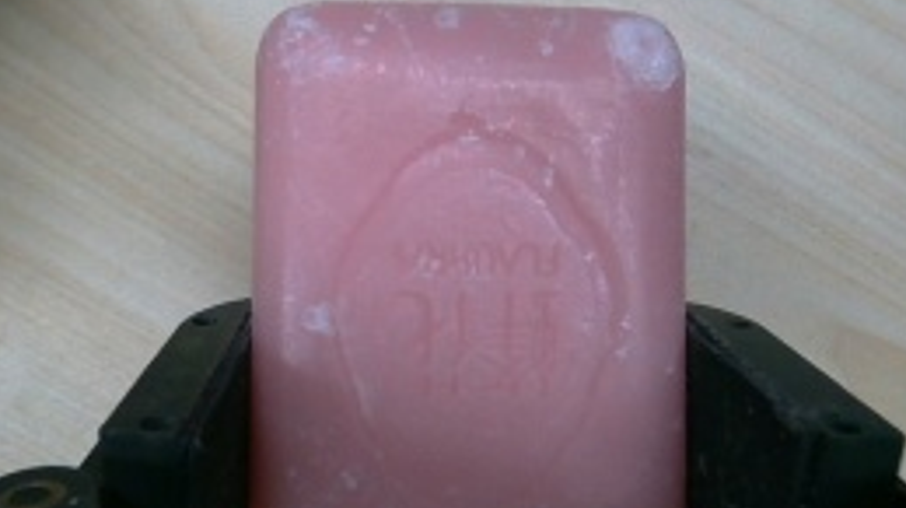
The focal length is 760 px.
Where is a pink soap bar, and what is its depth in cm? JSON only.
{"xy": [466, 495], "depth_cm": 8.3}
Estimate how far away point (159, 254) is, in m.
0.15
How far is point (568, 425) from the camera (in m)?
0.08
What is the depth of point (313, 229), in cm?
8.4
